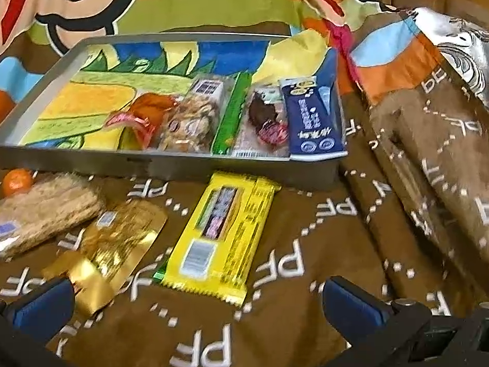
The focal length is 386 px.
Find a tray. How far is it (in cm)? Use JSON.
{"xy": [143, 161], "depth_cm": 32.2}
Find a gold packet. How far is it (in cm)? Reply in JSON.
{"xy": [117, 249], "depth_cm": 26.2}
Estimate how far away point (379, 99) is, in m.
0.373
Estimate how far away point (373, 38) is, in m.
0.434
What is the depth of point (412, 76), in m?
0.361
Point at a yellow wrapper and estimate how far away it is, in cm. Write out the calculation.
Position in the image: (220, 238)
Edges: (186, 223), (257, 245)
Span in the image = sqrt((257 - 186)^2 + (245 - 223)^2) = 74 px
Real span ≈ 5.0 cm
Depth = focal length * real span / span in the image = 386 * 5.0 / 74 = 26.1 cm
